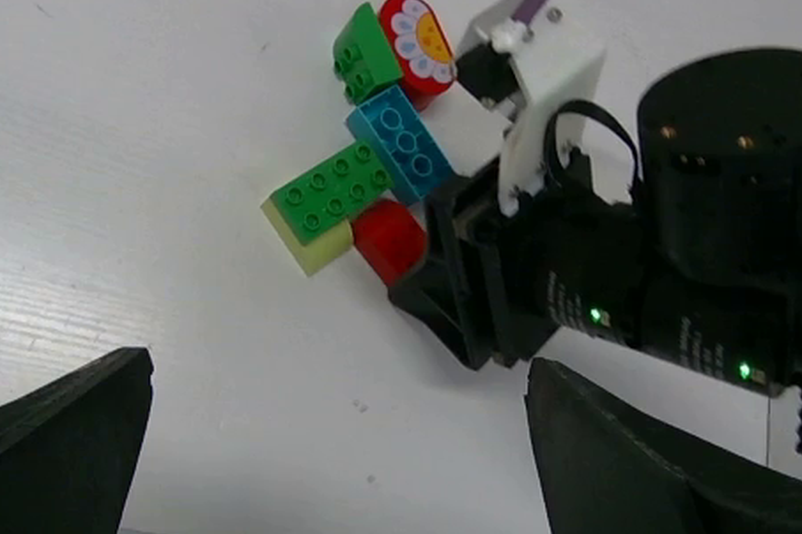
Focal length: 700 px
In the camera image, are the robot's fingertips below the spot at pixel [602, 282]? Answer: Yes
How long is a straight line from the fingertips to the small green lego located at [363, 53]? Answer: About 28.3 cm
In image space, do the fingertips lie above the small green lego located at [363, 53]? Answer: No
